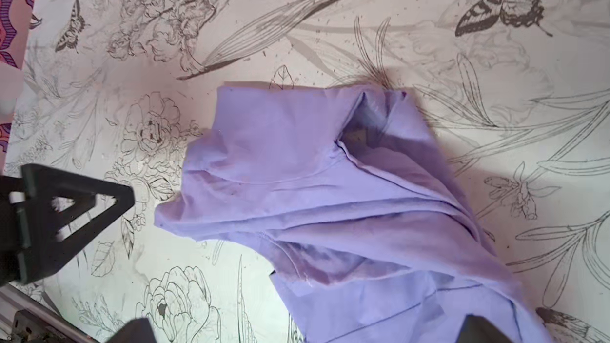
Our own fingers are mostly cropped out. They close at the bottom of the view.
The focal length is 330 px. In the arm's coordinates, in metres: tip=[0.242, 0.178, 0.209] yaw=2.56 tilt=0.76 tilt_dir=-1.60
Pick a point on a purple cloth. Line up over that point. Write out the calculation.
Purple cloth: pixel (317, 177)
Spot straight below the gripper: (402, 264)
Offset right in the picture ≈ -0.069 m
Offset up in the picture ≈ 0.059 m
Picture right, in the arm's axes = (cos(yaw), sin(yaw)) = (cos(2.56), sin(2.56)) = (-0.836, 0.549)
Picture up, in the arm's axes = (-sin(yaw), cos(yaw)) = (-0.549, -0.836)
Move = offset right * picture right + offset up * picture up = -0.069 * (-0.836, 0.549) + 0.059 * (-0.549, -0.836) = (0.025, -0.087) m
Target = tip + move = (0.242, 0.178) + (0.025, -0.087) = (0.267, 0.091) m
Length of the move = sqrt(0.025^2 + (-0.087)^2) = 0.091 m
Lined up to begin with (within 0.02 m)? 0.091 >= 0.02, so no
